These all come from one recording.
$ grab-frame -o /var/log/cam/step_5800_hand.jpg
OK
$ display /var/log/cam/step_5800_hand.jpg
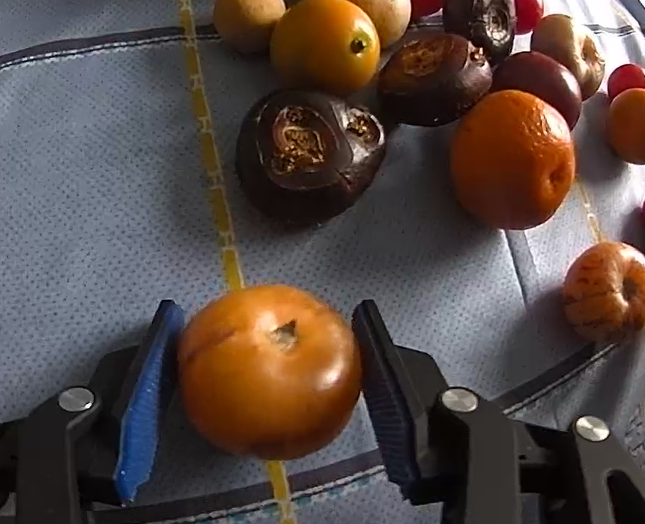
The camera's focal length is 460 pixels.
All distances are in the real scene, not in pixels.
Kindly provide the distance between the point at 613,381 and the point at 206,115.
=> 0.189m.
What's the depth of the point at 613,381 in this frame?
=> 0.158m.
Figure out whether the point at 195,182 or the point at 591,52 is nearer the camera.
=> The point at 195,182.
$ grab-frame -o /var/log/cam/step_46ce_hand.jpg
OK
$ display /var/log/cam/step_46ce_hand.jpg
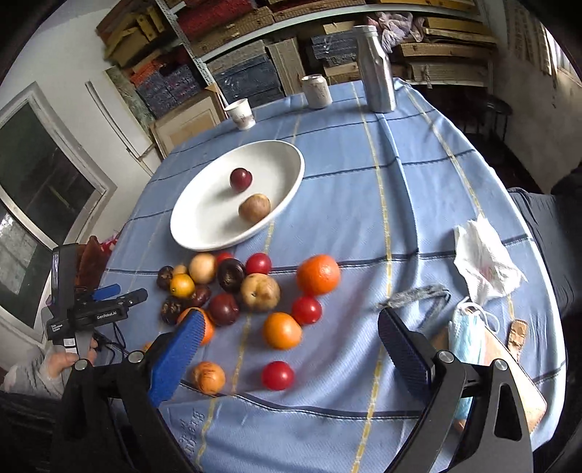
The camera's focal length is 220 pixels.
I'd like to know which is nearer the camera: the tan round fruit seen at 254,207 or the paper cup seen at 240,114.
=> The tan round fruit.
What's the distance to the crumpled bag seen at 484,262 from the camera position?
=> 0.174m.
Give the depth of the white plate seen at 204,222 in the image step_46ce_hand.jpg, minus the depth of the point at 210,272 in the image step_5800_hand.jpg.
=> 0.236m.
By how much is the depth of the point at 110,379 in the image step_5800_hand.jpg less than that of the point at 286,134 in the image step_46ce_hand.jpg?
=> 0.385m.
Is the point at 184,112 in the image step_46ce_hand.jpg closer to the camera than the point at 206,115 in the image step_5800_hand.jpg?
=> No.
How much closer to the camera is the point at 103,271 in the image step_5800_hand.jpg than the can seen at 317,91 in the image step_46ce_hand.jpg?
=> 0.332m.
